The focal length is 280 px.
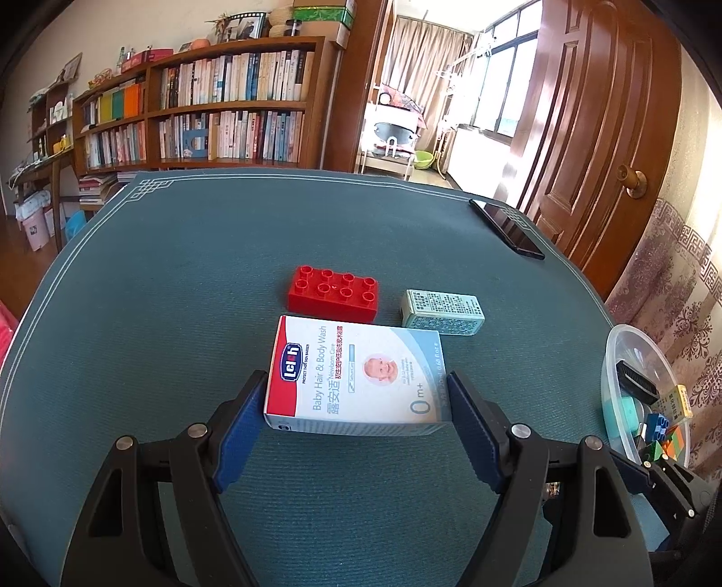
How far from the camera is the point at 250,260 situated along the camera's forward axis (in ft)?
0.77

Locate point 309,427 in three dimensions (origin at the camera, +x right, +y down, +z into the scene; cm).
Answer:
(-1.8, 4.8, 9.8)

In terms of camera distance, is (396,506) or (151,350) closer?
(396,506)

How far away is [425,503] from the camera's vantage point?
0.391 ft

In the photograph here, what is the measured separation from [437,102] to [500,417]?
4.85 m

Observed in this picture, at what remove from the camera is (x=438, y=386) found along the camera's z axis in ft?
0.36

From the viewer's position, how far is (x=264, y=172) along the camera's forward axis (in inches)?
15.66

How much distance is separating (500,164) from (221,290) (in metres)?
2.97

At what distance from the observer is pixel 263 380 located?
102 millimetres

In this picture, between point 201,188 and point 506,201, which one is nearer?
point 201,188

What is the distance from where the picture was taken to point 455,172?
360.5cm

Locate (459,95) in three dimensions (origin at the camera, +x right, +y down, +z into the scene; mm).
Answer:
(1557, -3141, 3144)

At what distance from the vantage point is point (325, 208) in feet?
1.08

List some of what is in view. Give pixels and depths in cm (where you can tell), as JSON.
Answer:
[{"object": "white baby-wash box", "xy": [357, 375], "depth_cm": 10.7}, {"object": "bookshelf", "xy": [203, 109], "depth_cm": 78.8}, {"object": "red brick", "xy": [334, 294], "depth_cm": 19.5}, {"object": "wooden door", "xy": [600, 136]}, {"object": "small patterned box", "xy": [442, 312], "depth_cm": 19.6}]

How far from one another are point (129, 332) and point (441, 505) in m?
0.24

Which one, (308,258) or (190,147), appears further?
(190,147)

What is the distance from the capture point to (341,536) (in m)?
0.10

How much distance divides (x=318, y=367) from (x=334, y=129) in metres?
1.16
